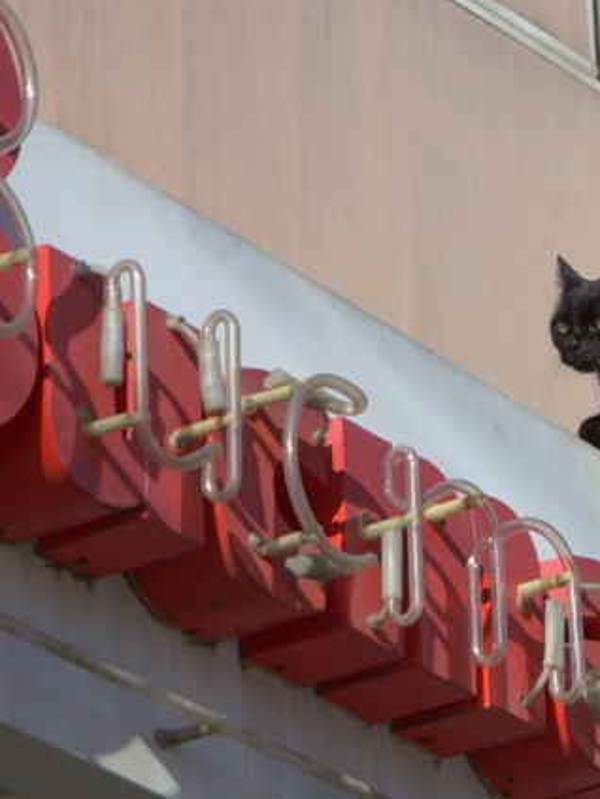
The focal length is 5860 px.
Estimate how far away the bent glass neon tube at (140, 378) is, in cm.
1053.1
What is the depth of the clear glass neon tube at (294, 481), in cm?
1097.7
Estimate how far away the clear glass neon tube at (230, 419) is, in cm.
1078.1
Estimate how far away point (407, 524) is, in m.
11.250
